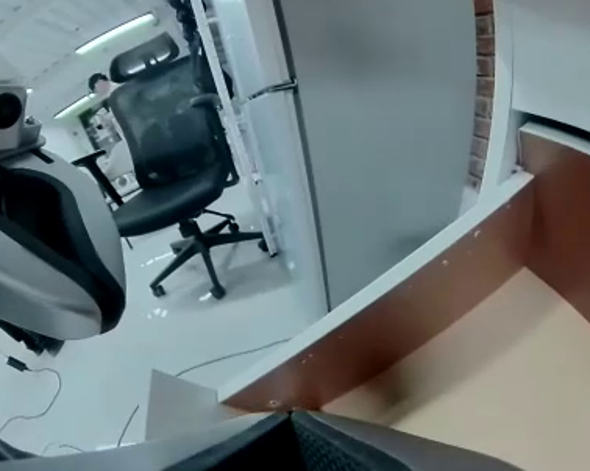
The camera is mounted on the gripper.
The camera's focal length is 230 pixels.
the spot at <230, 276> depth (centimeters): 112.0
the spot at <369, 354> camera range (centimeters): 15.9
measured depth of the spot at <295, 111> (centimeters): 44.6
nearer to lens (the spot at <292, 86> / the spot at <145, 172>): spot at <292, 86>
